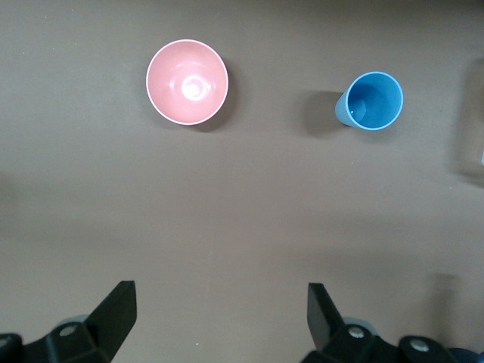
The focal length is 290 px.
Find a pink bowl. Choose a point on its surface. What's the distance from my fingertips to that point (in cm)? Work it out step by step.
Where the fingertips would meet: pixel (224, 289), depth ≈ 16.4 cm
Pink bowl: pixel (187, 79), depth ≈ 51.6 cm
Forward = object depth − fingertip depth = 51.6 − 16.4 = 35.2 cm
Right of the fingertips ≈ -8.9 cm
Down from the fingertips ≈ -24.3 cm
Straight-line distance = √(forward² + right² + down²) = √(35.2² + (-8.9)² + (-24.3)²) = 43.7 cm
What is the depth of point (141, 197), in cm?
55.8
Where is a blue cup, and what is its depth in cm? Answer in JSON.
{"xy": [370, 105], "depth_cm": 50.1}
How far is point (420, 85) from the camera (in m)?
0.515
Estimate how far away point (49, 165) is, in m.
0.557
